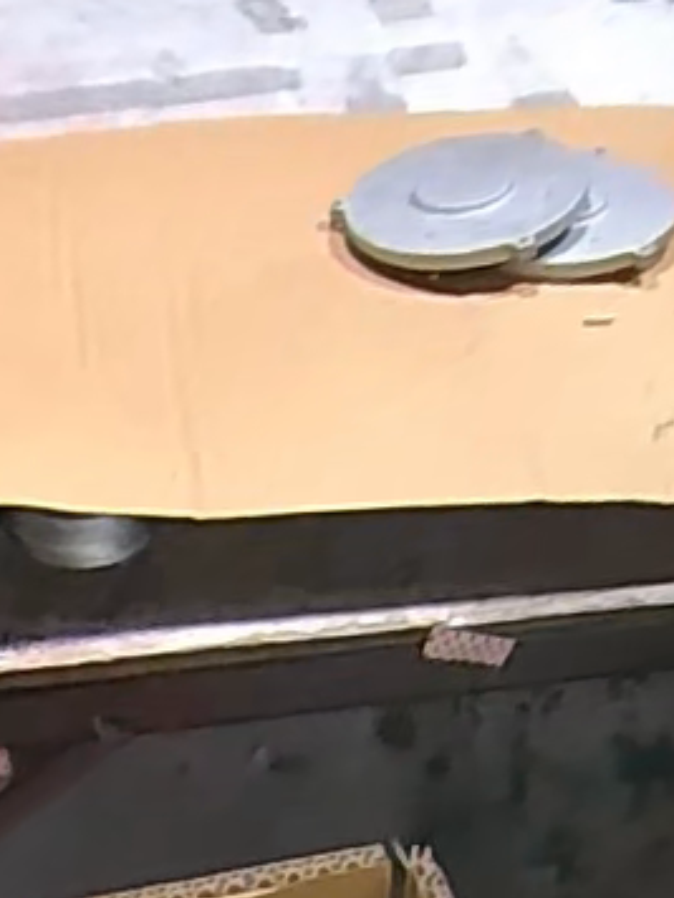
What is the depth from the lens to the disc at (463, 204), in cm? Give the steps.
Opposite edges: (339, 221), (589, 179)
Actual size across the line of sight ~ 16.1 cm
Apparent size = sqrt((589 - 339)**2 + (221 - 179)**2) = 254 px
Focal length ~ 1460 px
Depth = focal length * actual size / apparent size = 1460 * 16.1 / 254 = 92.5 cm
